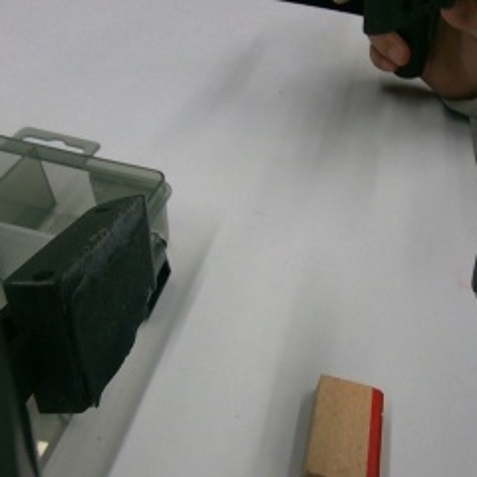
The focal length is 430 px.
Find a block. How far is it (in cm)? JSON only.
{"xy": [344, 428], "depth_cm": 15.3}
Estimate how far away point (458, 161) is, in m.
0.30
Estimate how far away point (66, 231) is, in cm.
8.5
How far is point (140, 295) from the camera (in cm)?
9.4
